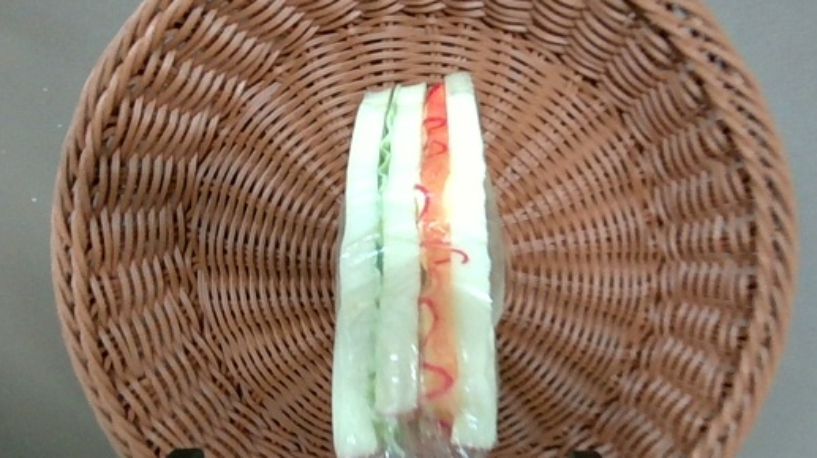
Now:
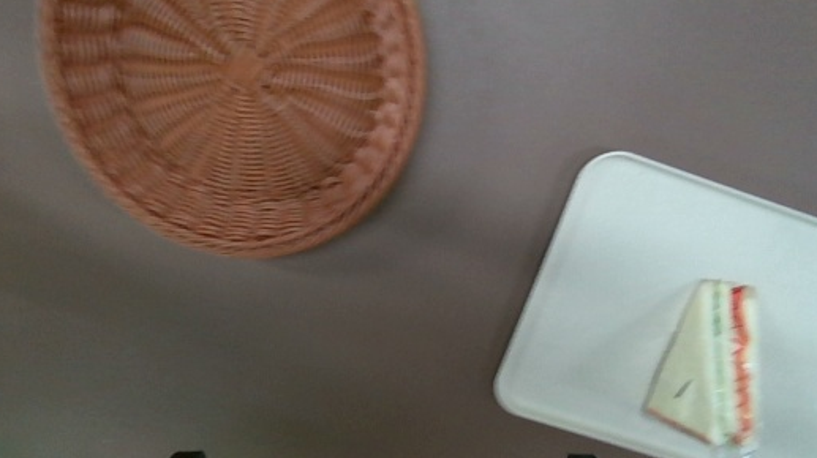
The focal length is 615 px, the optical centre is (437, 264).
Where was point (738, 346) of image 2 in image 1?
out of view
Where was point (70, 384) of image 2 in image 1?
out of view
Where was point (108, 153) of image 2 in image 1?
[135, 365]
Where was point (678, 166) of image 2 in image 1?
out of view
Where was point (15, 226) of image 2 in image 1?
out of view
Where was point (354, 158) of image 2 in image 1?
hidden
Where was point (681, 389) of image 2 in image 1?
out of view
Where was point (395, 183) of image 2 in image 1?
out of view
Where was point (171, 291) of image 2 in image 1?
out of view
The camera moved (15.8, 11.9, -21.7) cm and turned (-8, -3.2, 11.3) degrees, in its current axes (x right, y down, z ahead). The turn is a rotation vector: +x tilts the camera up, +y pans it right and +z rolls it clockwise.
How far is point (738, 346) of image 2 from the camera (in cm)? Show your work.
Match in image 1: out of view, so can't triangulate
Estimated depth ≈ 51.9 cm
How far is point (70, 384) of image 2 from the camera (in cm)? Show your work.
Match in image 1: out of view, so can't triangulate
Estimated depth ≈ 61.3 cm
